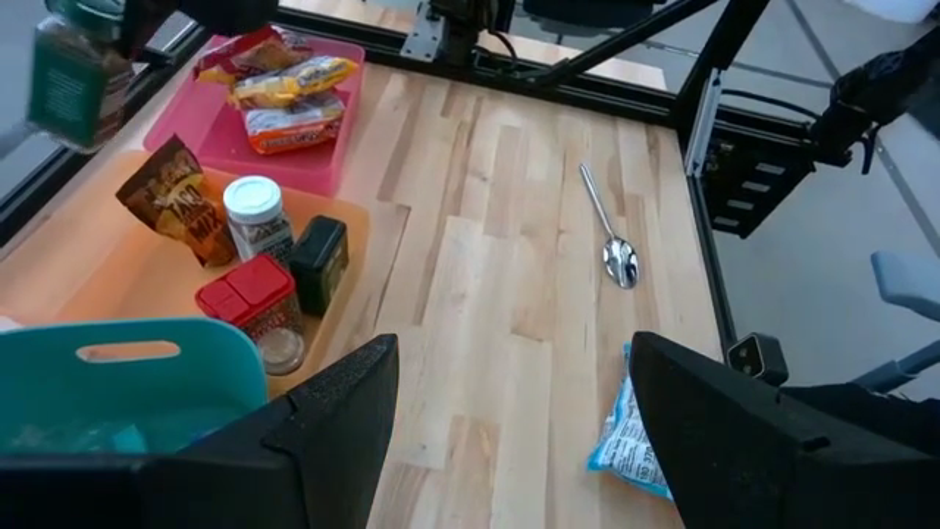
(1) If someone looks at a mirrored copy of this photo, which side, left or right, should they search for the red-lidded tin near x=250, y=300?
Solution: right
(2) Turning the photo upside down by flipping it top to bottom, on which side would the brown packet near x=178, y=199 appear, left or right?
Solution: left
